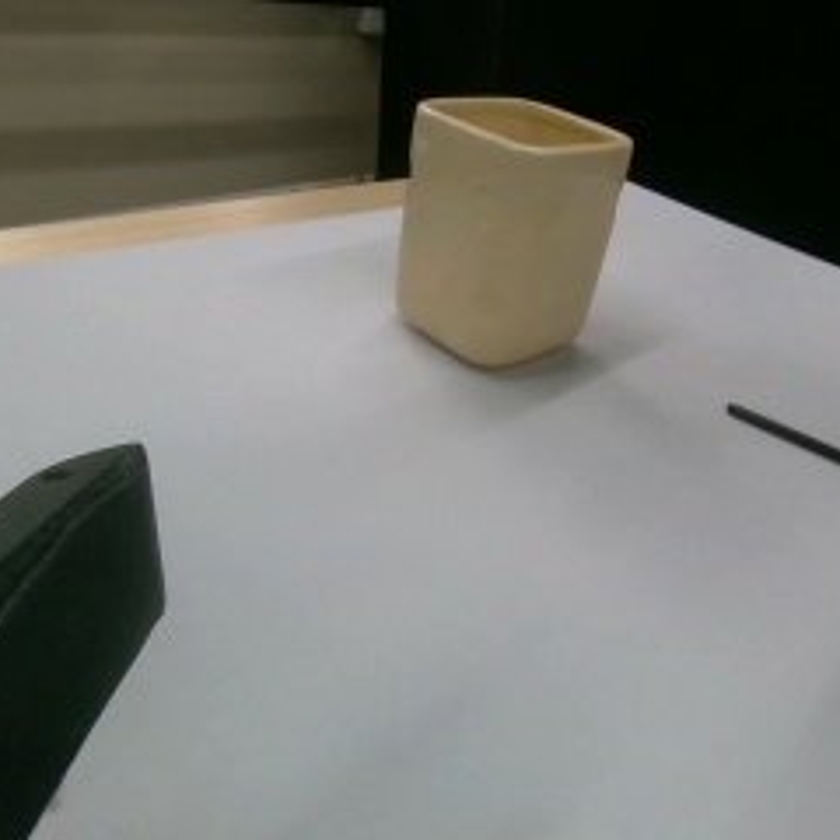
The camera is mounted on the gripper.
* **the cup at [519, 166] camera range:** 31.6 cm
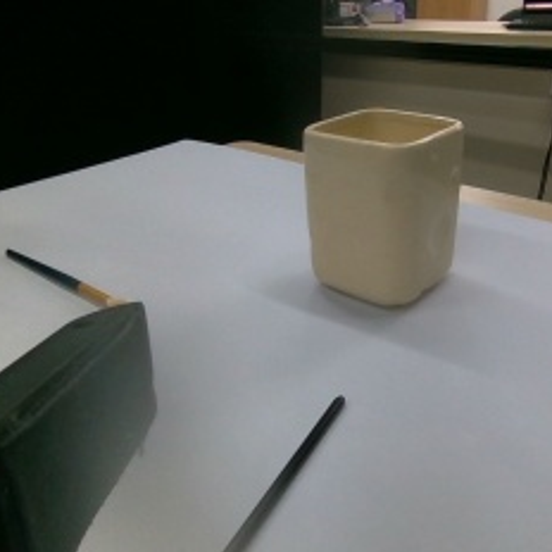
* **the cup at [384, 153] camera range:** 28.4 cm
